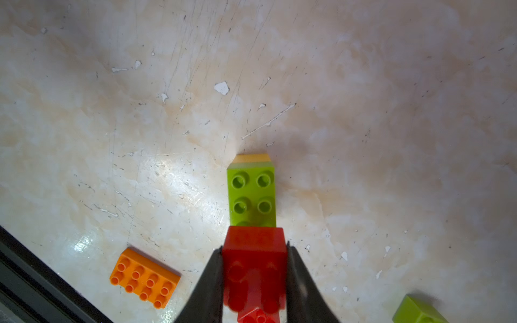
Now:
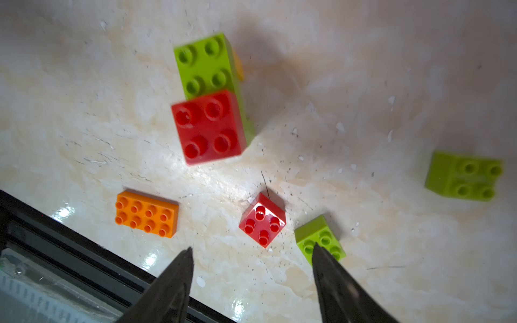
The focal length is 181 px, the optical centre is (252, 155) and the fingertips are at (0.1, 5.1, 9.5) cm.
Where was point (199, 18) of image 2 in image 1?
[257, 130]
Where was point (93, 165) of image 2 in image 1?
[101, 214]
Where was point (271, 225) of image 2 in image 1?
out of view
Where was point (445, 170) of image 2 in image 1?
[411, 318]
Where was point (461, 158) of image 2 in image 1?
[425, 316]
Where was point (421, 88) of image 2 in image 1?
[409, 247]
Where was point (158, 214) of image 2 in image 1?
[159, 285]
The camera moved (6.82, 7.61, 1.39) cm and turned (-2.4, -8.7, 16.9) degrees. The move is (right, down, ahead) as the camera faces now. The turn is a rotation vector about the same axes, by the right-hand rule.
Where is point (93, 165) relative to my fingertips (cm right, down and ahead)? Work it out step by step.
Match in image 1: (101, 214)
Lens distortion: small
Without the rotation = (101, 214) rotated by (2.4, 8.7, -16.9) degrees = (163, 234)
Disparity in x = 163 − 93 = 70 px
Pixels from centre = 163 − 252 = -89 px
Depth = (focal length × move right − pixels from centre × move ahead) ÷ disparity = (181 × 6.82 − (-89) × 1.39) ÷ 70 = (1234.42 − (-123.71)) ÷ 70 = 1358.13 ÷ 70 = 19.4 cm
Right of the camera = (x − centre x) × depth ÷ focal length = (93 − 252) × 19.4 ÷ 181 = -17.0 cm
Down from the camera = (y − centre y) × depth ÷ focal length = (165 − 155) × 19.4 ÷ 181 = 1.1 cm
Offset = (right, down, depth) − fingertips = (-17.0, 1.1, 19.4) − (0.1, 5.1, 9.5) = (-17.1, -4.0, 9.9) cm
Would closing now pinch that exact spot? no
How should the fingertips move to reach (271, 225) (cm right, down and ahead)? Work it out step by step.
Match in image 1: out of view, so can't triangulate
Depth by eye ≈ 16.2 cm
Right of the camera ≈ 1.7 cm
Down from the camera ≈ 5.9 cm
Offset = (right, down, depth) − fingertips = (1.7, 5.9, 16.2) − (0.1, 5.1, 9.5) = (1.6, 0.8, 6.7) cm
Would closing now pinch that exact spot? no
